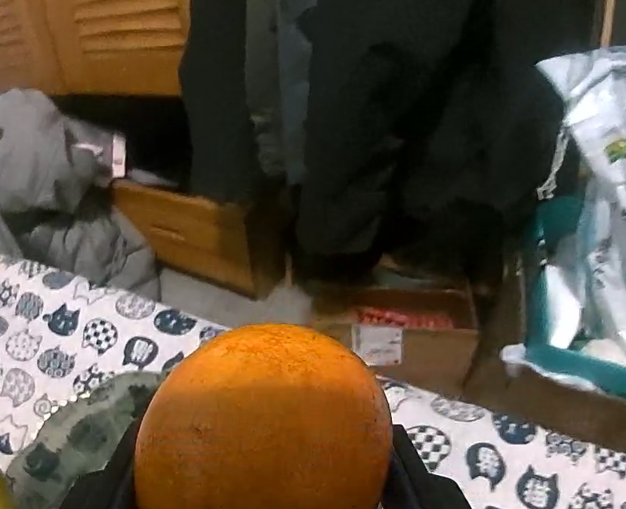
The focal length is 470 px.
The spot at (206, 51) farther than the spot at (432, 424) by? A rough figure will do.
~21 cm
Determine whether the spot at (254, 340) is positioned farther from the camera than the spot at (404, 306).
no
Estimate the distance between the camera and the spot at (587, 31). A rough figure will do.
~49 cm
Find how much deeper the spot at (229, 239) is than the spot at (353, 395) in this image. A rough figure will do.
~76 cm
